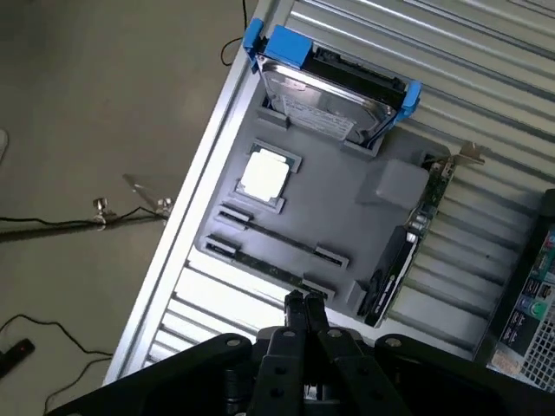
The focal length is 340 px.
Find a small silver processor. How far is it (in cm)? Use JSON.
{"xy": [262, 176], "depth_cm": 35.5}
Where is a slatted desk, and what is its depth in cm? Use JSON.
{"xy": [486, 61], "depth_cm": 35.6}
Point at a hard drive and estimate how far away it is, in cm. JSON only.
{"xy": [325, 104], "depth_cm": 24.7}
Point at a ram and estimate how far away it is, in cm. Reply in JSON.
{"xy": [264, 266], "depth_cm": 36.0}
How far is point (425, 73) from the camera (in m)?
0.361
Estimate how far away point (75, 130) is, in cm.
125.9
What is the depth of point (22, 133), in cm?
127.9
